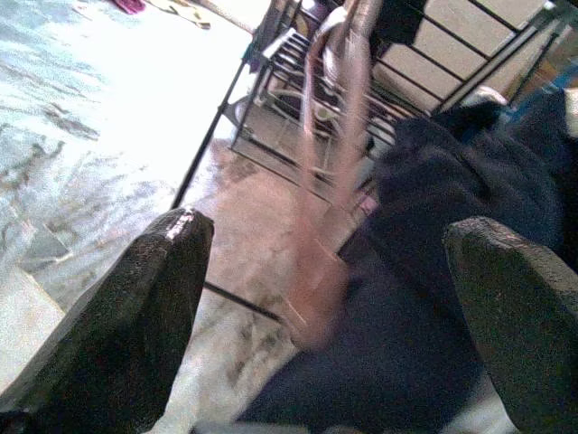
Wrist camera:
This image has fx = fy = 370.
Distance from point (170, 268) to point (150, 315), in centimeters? 1.0 cm.
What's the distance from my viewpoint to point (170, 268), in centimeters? 7.2 cm.
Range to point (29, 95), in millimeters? 1101 mm.
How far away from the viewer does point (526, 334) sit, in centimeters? 7.2 cm.
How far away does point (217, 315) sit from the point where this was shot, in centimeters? 89.2 cm.
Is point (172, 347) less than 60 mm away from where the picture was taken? Nope.
